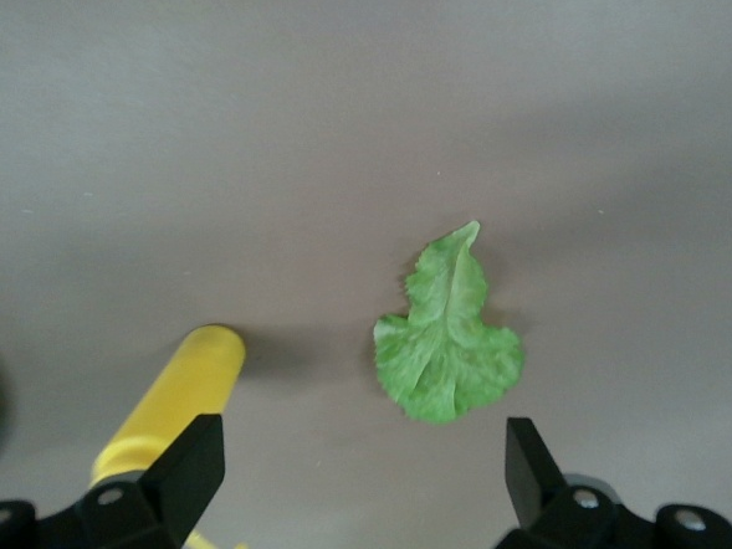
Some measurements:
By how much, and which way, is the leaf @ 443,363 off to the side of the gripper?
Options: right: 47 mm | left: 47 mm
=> right: 47 mm
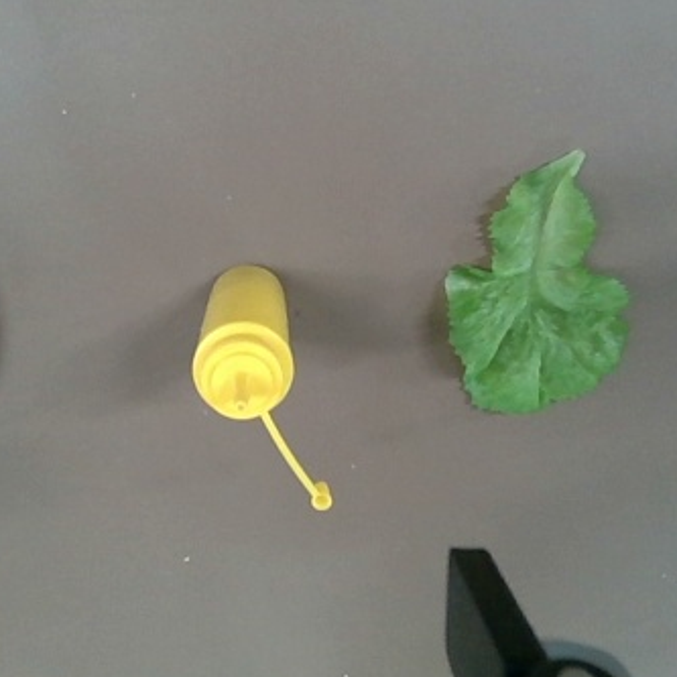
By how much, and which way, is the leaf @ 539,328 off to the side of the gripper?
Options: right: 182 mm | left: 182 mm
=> right: 182 mm
